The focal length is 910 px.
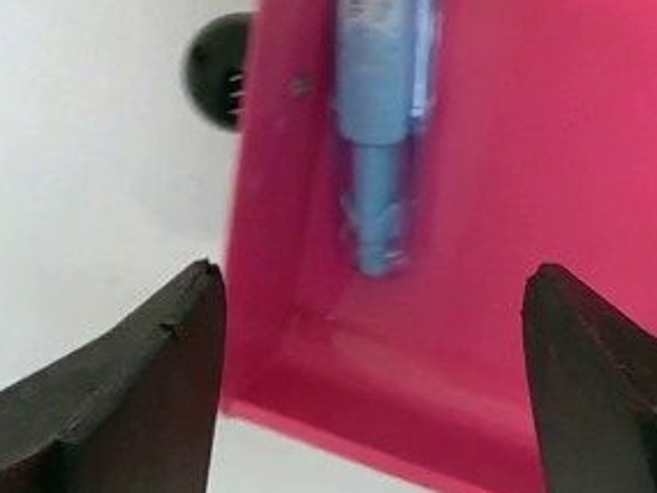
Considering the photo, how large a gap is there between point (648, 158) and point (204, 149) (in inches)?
7.61

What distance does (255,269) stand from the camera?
23.1 cm

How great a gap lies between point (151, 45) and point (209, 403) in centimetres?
23.9

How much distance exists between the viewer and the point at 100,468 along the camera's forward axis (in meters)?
0.085

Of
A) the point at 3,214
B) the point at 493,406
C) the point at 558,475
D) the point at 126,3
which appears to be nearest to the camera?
the point at 558,475

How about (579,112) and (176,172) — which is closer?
(579,112)

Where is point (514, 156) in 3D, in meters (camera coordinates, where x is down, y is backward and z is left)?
(-0.022, -0.220, -0.046)

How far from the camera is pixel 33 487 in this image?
7.0 centimetres

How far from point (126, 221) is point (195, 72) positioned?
0.518ft

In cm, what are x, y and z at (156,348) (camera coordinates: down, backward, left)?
(1.1, -10.7, 1.9)

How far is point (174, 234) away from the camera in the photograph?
370 mm

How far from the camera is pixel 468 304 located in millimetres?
234

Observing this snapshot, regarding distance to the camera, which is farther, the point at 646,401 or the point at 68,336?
the point at 68,336

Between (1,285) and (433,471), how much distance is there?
9.26 inches

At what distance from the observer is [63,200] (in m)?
0.374

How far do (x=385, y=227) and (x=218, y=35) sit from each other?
0.207ft

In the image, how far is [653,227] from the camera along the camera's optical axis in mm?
212

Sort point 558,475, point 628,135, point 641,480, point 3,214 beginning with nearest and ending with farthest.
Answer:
point 641,480 < point 558,475 < point 628,135 < point 3,214

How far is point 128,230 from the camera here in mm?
373

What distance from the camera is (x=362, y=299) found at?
24.6 cm

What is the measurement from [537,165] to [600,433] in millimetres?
128

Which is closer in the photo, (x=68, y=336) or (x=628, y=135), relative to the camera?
(x=628, y=135)

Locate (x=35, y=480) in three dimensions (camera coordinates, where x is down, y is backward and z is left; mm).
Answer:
(17, -71, 21)
